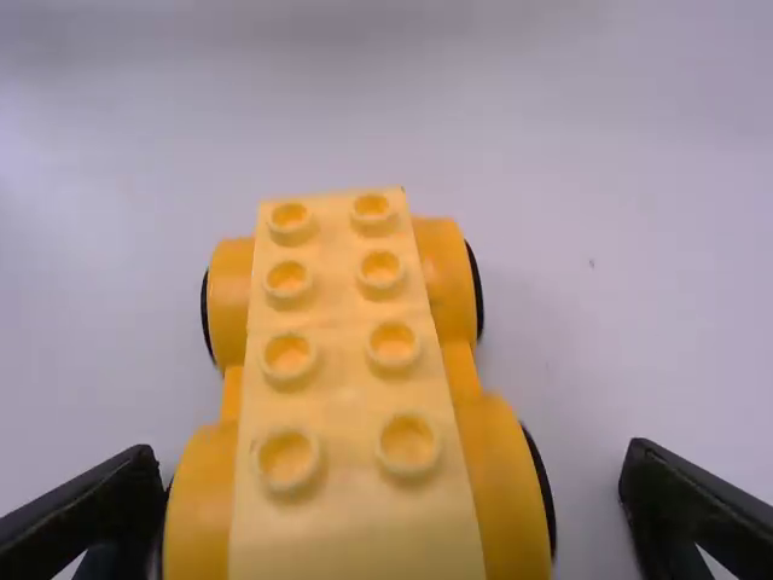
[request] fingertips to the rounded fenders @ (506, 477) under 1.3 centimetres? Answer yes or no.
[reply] No.
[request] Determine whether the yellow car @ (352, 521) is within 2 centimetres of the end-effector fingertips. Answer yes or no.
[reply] No.
